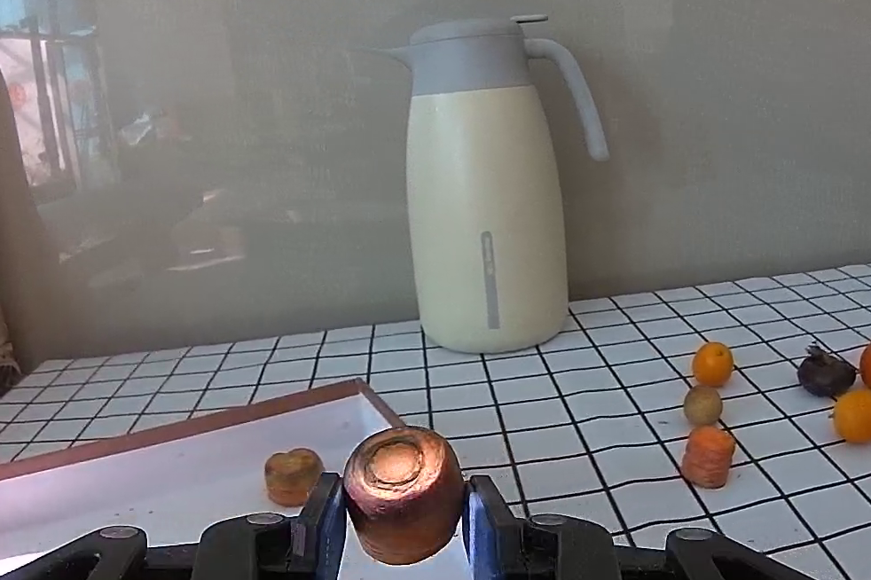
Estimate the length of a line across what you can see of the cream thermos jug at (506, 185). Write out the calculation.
Real size ≈ 27.0 cm
Edge pixels: (483, 19), (529, 345)
Apparent size = √((529 - 483)² + (345 - 19)²) = 329 px
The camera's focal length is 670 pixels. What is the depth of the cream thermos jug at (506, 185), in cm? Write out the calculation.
Depth = focal length × real size / apparent size = 670 × 27.0 / 329 = 55.0 cm
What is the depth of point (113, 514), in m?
0.37
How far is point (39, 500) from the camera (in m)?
0.36
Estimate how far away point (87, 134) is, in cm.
62.9
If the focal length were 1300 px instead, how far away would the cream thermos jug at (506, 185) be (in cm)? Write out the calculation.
Depth = focal length × real size / apparent size = 1300 × 27.0 / 329 = 106.7 cm
